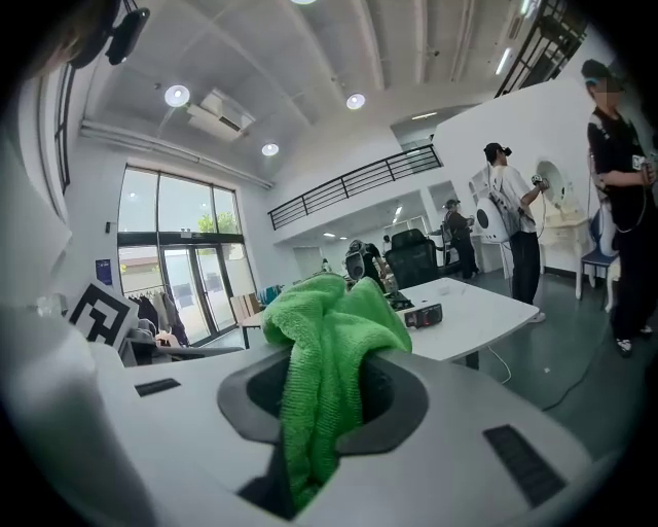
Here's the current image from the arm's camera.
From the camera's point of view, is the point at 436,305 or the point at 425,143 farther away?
The point at 425,143.
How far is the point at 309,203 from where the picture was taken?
503cm.
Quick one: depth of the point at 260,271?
465cm.
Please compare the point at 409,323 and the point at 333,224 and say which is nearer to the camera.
The point at 409,323.
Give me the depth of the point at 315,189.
488cm.
